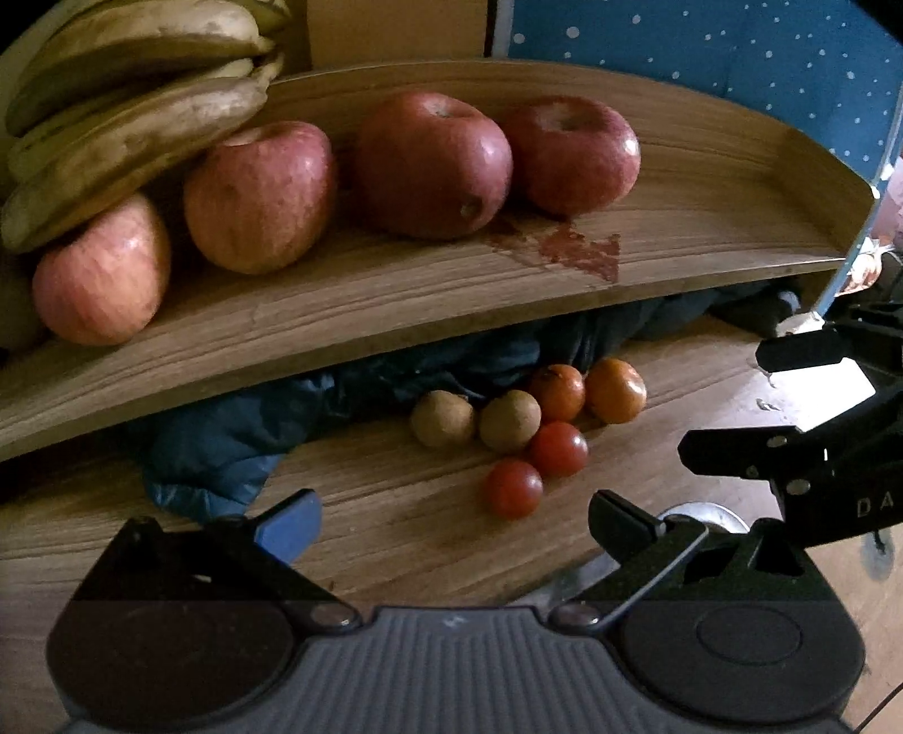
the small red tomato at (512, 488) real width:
24 millimeters
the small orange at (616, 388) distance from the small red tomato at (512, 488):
71 millimeters
